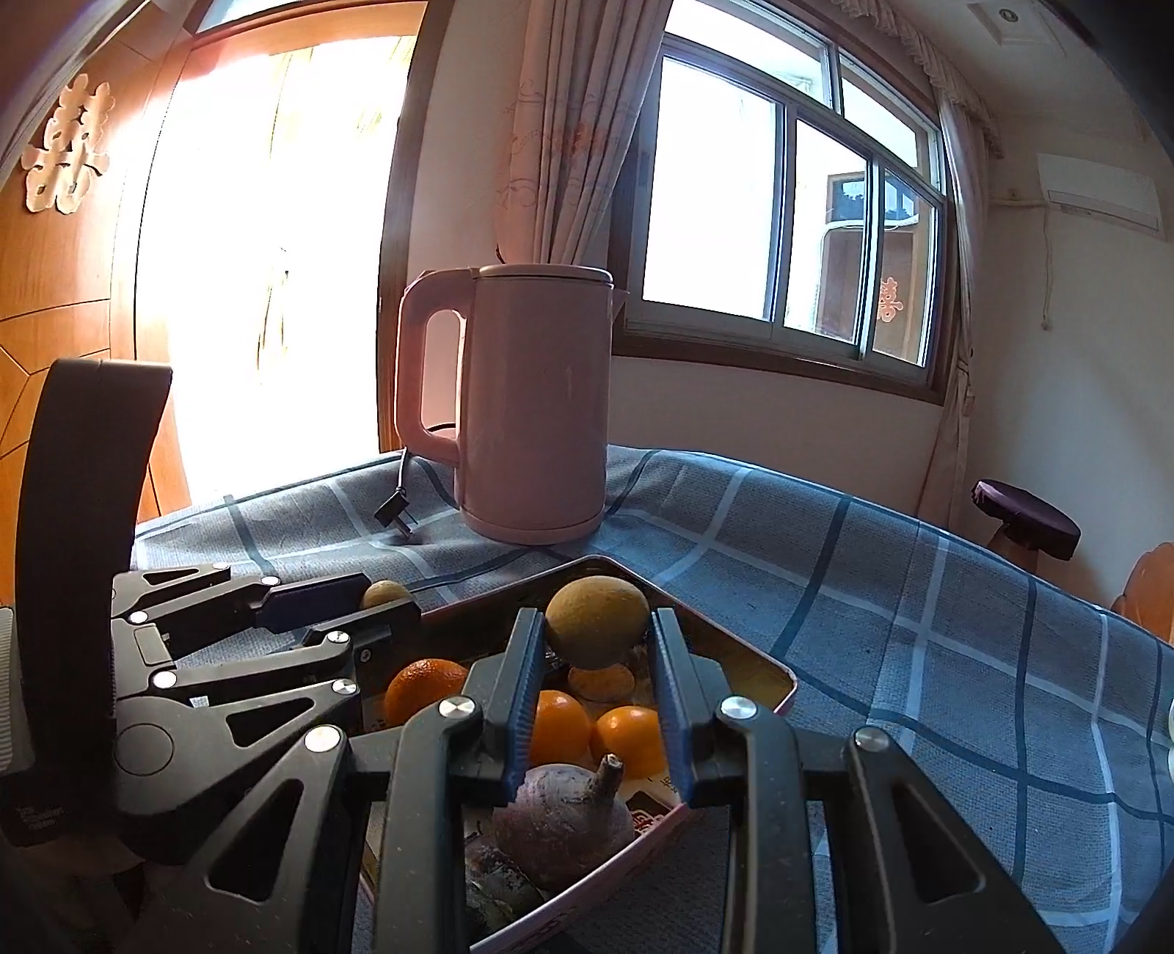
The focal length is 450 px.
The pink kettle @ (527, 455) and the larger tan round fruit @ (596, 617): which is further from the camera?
the pink kettle

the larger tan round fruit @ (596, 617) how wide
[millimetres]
24mm

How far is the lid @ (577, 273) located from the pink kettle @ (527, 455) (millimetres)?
149mm

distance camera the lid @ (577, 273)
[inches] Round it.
12in

